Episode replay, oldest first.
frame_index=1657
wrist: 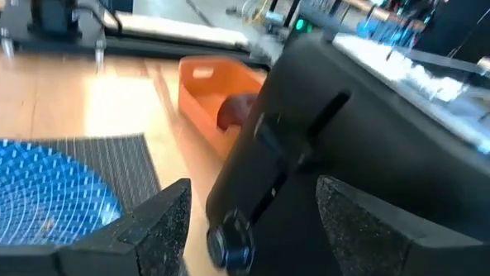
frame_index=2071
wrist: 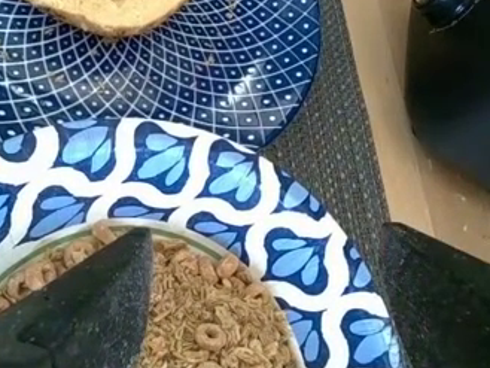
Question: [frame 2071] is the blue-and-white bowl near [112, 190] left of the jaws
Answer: yes

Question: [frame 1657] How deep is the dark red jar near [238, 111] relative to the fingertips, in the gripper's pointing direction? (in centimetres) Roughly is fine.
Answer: 18 centimetres

